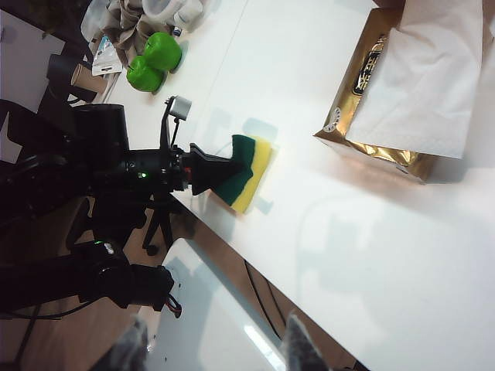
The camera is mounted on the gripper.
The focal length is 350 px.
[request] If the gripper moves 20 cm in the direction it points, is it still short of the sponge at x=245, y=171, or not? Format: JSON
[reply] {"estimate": true}
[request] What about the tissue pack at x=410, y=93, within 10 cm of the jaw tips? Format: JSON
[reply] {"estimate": false}
